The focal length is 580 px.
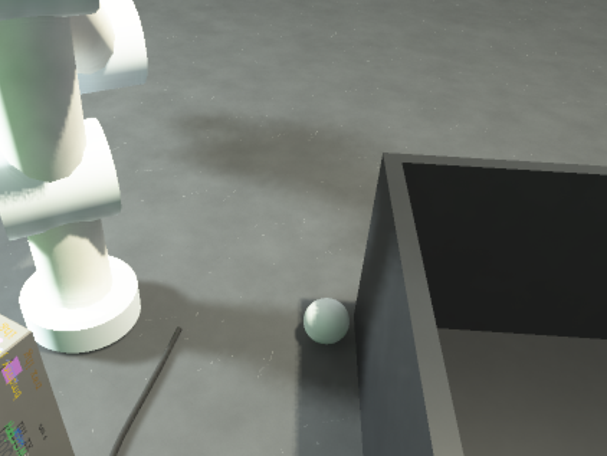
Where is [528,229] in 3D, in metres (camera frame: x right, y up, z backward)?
(0.173, -0.002, -0.461)

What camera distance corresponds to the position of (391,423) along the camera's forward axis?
0.326m

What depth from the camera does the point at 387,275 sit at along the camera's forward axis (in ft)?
1.237

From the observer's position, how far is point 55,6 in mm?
307

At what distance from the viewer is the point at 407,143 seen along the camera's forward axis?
81.2cm

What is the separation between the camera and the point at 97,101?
85.6 cm

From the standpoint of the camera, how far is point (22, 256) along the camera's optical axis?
0.571 metres

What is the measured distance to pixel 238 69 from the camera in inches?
38.55

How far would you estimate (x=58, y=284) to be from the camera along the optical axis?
17.89 inches
